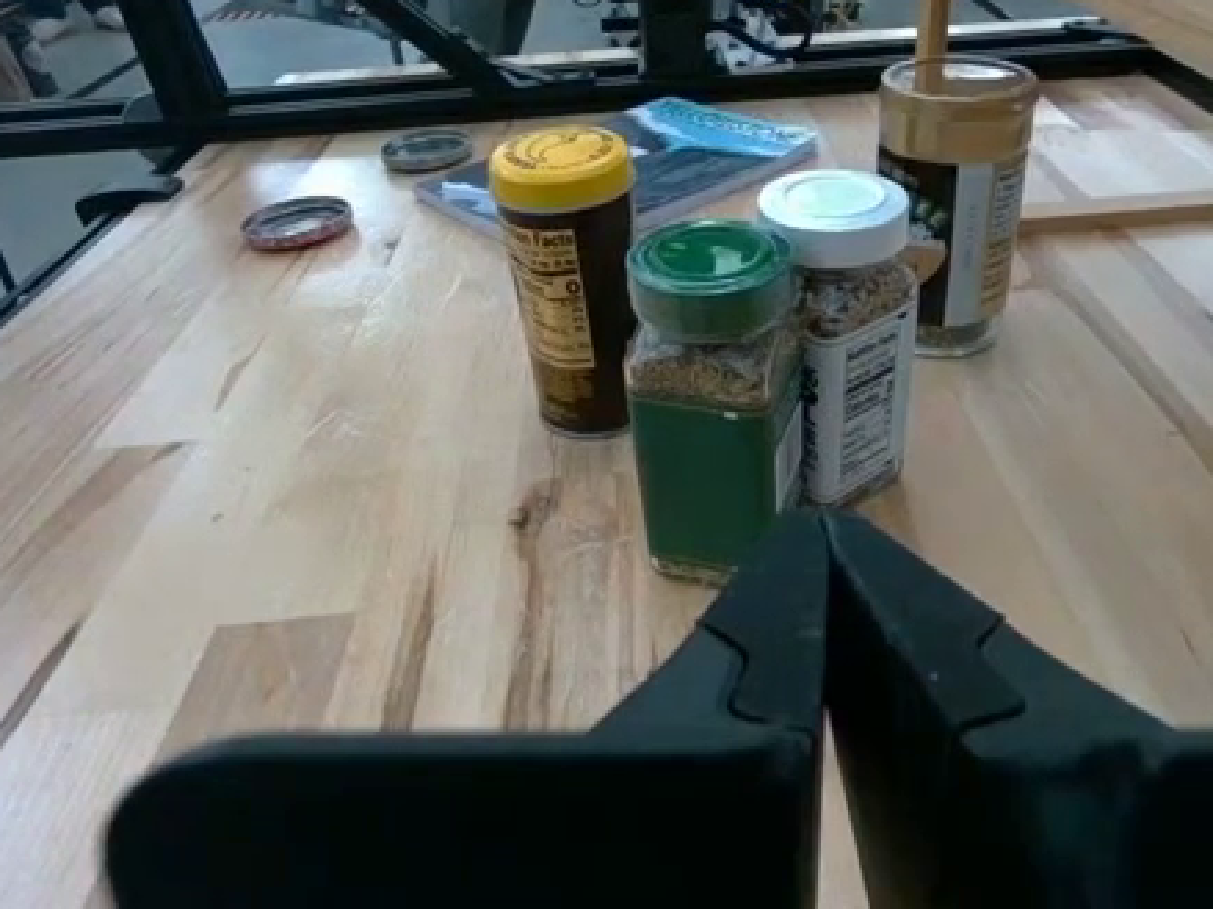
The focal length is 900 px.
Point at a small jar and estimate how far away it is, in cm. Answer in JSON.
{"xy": [711, 269], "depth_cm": 23.1}
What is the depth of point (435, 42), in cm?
63.7
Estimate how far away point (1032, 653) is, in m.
0.070
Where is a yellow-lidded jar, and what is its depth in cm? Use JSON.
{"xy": [562, 167], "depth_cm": 29.3}
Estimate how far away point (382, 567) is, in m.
0.297
